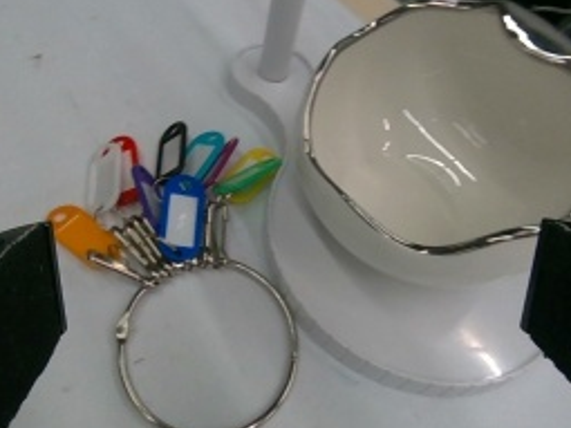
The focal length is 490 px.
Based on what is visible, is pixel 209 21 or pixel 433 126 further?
pixel 209 21

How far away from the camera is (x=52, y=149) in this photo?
273 mm

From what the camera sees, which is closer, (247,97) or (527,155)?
(527,155)

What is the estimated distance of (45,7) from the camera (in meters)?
0.345

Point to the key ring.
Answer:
[204, 348]

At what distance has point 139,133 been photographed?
0.952ft

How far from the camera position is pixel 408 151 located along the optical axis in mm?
278

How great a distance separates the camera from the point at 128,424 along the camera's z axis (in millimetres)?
201

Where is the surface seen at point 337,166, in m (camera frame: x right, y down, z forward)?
(0.027, -0.025, 0.267)

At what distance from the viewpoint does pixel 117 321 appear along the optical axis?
0.226 metres

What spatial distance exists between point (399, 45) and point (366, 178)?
6.9cm

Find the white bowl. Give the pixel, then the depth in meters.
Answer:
[446, 128], 0.272 meters

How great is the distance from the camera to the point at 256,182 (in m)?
0.277

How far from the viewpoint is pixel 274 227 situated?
0.259 meters

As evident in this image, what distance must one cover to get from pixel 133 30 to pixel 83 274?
19.8 centimetres

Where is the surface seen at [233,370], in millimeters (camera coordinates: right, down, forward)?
(-24, 73, 224)

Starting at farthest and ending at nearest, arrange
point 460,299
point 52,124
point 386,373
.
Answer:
point 52,124 → point 460,299 → point 386,373

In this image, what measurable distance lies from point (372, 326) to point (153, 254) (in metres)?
0.113

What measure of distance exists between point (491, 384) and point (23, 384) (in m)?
0.218
